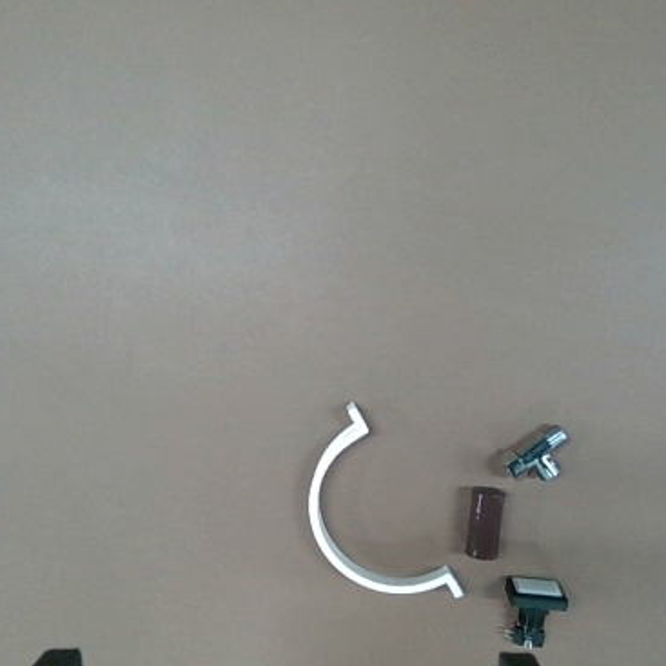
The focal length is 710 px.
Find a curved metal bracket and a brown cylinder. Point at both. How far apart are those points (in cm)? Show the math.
Curved metal bracket: pixel (440, 577), depth: about 63.3 cm
Brown cylinder: pixel (487, 501), depth: about 62.0 cm
Offset in the image plane: about 8.0 cm
Depth offset = 63.3 - 62.0 = 1.3 cm
Straight-line distance = sqrt(offset in the image plane^2 + depth offset^2) = sqrt(8.0^2 + 1.3^2) = 8.1 cm
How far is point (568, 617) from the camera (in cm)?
65.7
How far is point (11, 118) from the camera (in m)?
0.615
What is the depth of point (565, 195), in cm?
60.1
